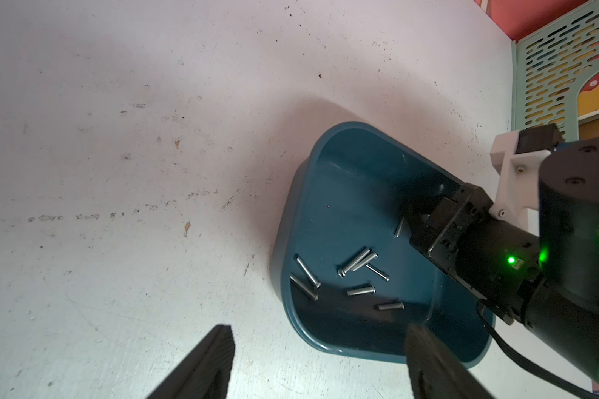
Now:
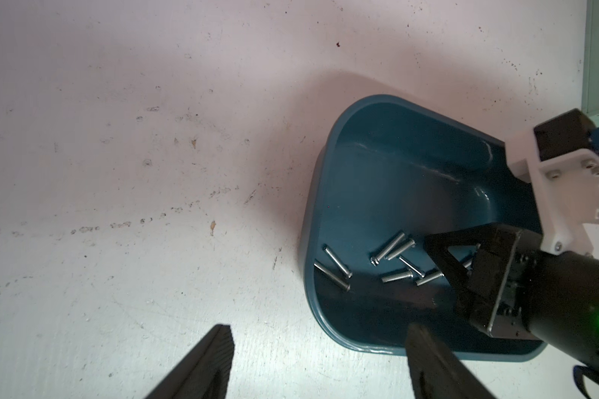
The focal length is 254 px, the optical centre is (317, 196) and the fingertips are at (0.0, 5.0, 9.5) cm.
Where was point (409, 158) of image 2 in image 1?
[374, 182]
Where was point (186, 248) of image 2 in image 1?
[157, 247]
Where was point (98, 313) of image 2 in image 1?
[47, 311]
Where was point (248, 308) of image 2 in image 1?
[215, 314]
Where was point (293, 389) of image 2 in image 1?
out of view
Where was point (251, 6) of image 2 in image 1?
[245, 30]
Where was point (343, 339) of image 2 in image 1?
[318, 342]
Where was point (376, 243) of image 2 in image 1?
[343, 256]
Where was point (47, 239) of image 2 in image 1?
out of view
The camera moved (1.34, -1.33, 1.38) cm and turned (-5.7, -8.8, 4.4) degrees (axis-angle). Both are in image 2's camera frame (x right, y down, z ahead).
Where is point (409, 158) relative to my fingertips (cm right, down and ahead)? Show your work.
Match in image 1: (374, 182)
Lens distortion: small
With the camera's turn undone = (374, 182) rotated by (5.7, 8.8, -4.4) degrees = (415, 149)
Parallax in y = 149 - 158 = -9 px, too small to triangulate
Estimated depth ≈ 25.6 cm
Right of the camera ≈ 9.3 cm
Down from the camera ≈ -3.6 cm
From the fingertips = (right, down, depth) - fingertips = (9.3, -3.6, 25.6) - (0.0, 5.0, 9.5) = (9.3, -8.6, 16.1) cm
If I closed now, would that point be between the fingertips? no
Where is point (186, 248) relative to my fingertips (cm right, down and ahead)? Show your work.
Match in image 1: (157, 247)
Lens distortion: small
With the camera's turn undone = (157, 247) rotated by (5.7, 8.8, -4.4) degrees = (212, 228)
Parallax in x = 212 - 186 = 26 px
Pixels from centre = 212 - 317 = -105 px
Depth = (focal length · move right - pixels from centre · move ahead) / parallax = (254 · 1.34 - (-105) · 1.38) / 26 = (340.36 - (-144.9)) / 26 = 485.26 / 26 = 18.7 cm
Right of the camera ≈ -9.6 cm
Down from the camera ≈ 3.6 cm
From the fingertips = (right, down, depth) - fingertips = (-9.6, 3.6, 18.7) - (0.0, 5.0, 9.5) = (-9.6, -1.4, 9.2) cm
If I closed now, would that point be between the fingertips? no
